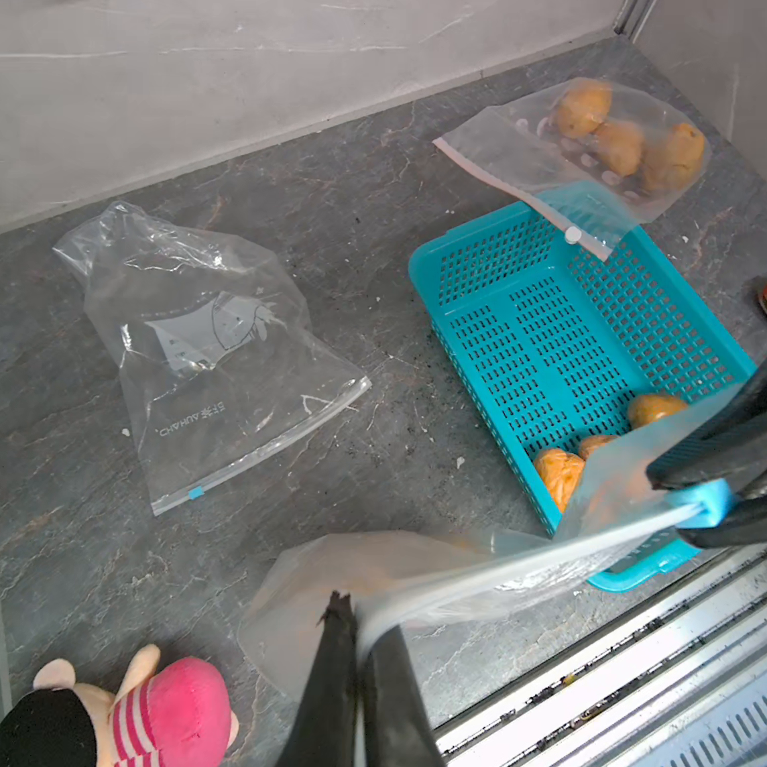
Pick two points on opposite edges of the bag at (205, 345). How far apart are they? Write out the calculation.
Physical size ≈ 32.4 cm
Opposite edges: (126, 203), (267, 457)
Size in the image = sqrt((267 - 126)^2 + (457 - 203)^2) = 291 px
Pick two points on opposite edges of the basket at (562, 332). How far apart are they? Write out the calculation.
Physical size ≈ 27.9 cm
Opposite edges: (470, 222), (624, 414)
Size in the image = sqrt((624 - 470)^2 + (414 - 222)^2) = 246 px
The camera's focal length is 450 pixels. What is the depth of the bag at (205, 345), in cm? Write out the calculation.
Depth = focal length * physical size / size in the image = 450 * 32.4 / 291 = 50.1 cm
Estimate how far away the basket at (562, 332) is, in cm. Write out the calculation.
Depth = focal length * physical size / size in the image = 450 * 27.9 / 246 = 51.0 cm
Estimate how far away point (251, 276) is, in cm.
56.0
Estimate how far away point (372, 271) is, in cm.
59.8
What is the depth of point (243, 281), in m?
0.559
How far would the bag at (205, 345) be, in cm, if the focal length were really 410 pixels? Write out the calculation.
Depth = focal length * physical size / size in the image = 410 * 32.4 / 291 = 45.6 cm
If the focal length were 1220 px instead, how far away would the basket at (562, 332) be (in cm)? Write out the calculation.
Depth = focal length * physical size / size in the image = 1220 * 27.9 / 246 = 138.4 cm
